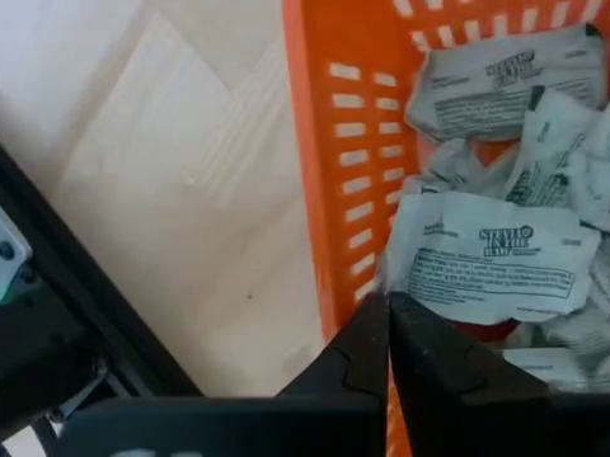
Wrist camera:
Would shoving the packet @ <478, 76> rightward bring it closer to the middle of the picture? No
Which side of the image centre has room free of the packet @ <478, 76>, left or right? Left
